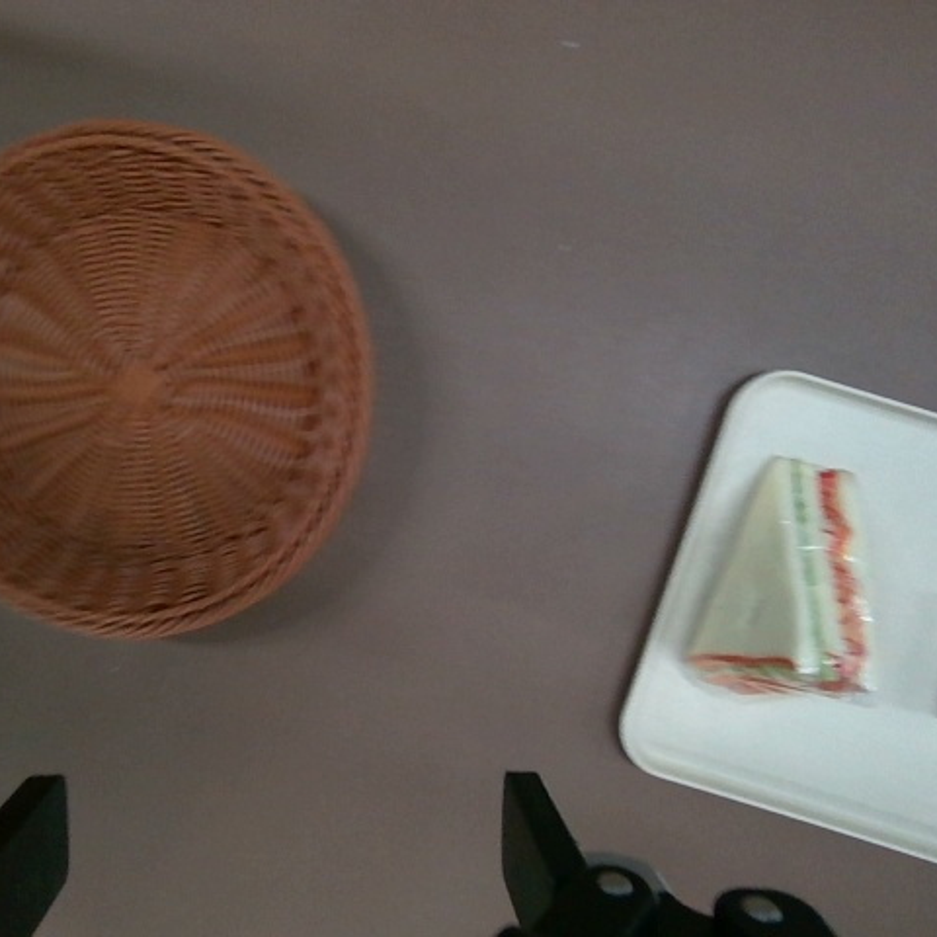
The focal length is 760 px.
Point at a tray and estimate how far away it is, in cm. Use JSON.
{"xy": [932, 459], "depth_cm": 45.8}
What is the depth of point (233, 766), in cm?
49.6
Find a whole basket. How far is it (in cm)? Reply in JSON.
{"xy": [122, 371], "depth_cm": 47.2}
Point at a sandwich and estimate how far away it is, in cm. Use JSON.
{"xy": [787, 588], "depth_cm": 41.1}
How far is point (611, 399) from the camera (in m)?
0.468
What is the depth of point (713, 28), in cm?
44.9
